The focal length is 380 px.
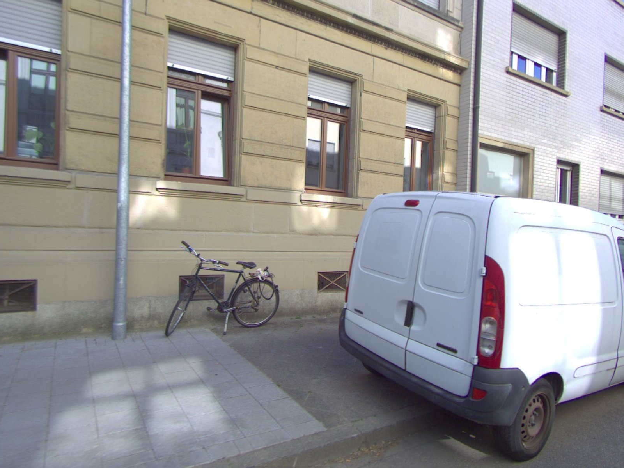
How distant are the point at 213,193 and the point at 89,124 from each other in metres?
1.72

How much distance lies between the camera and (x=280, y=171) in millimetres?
6038

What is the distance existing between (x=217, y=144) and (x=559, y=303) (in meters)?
5.30

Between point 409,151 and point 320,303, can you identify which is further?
point 409,151

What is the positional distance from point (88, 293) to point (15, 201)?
1279 mm

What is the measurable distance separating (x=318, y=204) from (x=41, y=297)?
405 centimetres

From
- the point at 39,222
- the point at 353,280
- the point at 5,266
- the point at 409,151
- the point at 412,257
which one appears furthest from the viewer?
the point at 409,151

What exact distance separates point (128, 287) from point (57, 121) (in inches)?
81.8

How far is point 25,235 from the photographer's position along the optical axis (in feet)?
13.9

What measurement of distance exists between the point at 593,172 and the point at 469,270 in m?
11.3

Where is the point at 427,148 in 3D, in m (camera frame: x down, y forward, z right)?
(-1.74, 8.32, 2.45)

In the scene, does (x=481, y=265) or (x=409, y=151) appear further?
(x=409, y=151)

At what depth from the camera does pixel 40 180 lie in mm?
4275

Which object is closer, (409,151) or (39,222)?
(39,222)

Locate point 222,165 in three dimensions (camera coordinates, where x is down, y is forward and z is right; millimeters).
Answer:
(-1025, 5948, -1412)

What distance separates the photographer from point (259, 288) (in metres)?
5.24

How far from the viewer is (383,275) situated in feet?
10.3

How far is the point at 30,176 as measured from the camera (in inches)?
166

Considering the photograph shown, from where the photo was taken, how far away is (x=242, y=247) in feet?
18.6

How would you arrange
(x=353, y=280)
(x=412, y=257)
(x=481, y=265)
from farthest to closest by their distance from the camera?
(x=353, y=280), (x=412, y=257), (x=481, y=265)

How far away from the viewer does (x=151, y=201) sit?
498 cm

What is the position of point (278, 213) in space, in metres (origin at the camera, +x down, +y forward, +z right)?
(-0.31, 6.05, -0.53)

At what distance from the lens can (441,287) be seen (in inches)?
106
